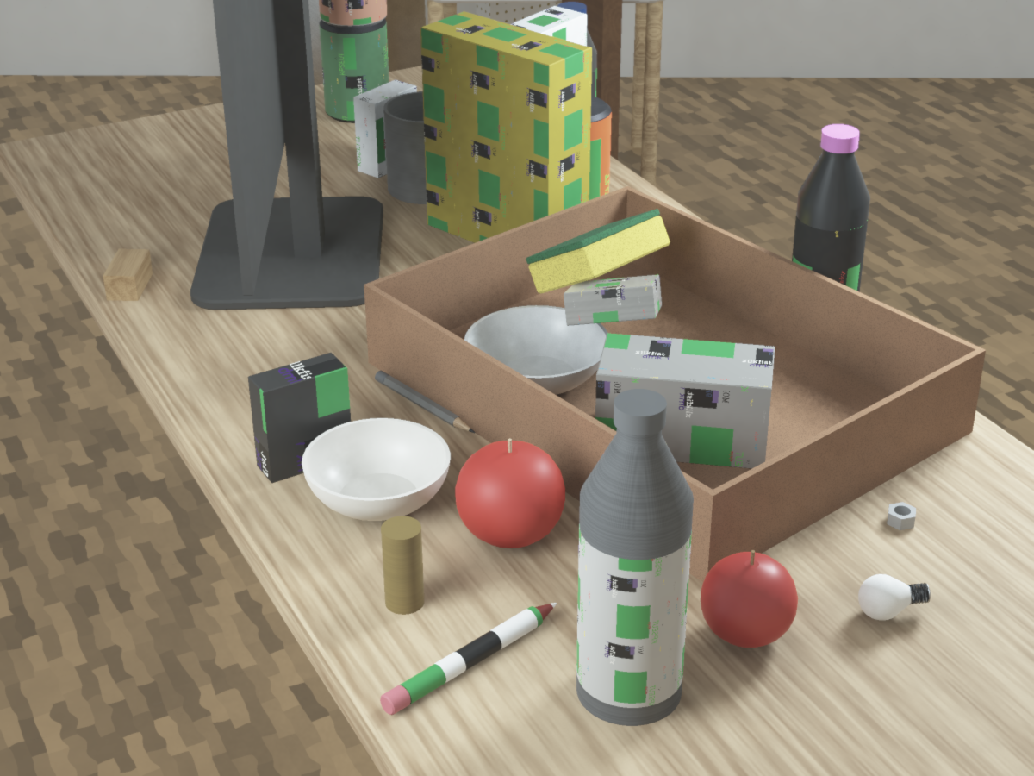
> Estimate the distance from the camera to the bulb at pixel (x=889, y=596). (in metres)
1.10 meters
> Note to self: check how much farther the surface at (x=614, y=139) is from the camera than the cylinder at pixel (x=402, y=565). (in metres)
1.74 meters
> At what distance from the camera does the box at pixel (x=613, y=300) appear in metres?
1.32 meters
